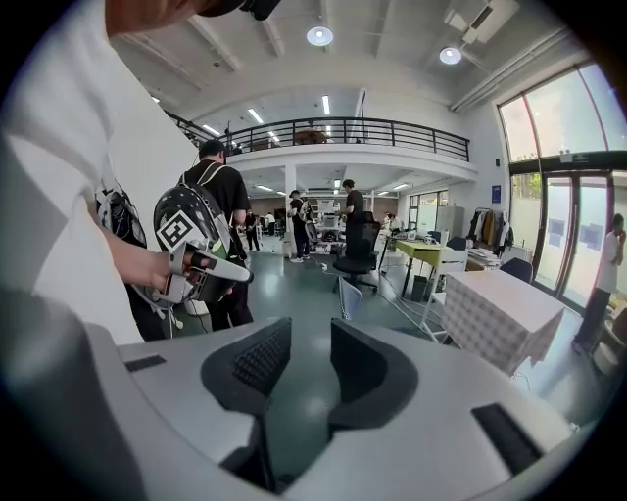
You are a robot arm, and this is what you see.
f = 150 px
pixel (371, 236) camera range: 81.2 inches.
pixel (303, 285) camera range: 92.7 inches.
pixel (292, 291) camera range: 84.9 inches.
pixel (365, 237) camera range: 82.8 inches.
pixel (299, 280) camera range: 99.7 inches.
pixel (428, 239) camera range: 71.0 inches.
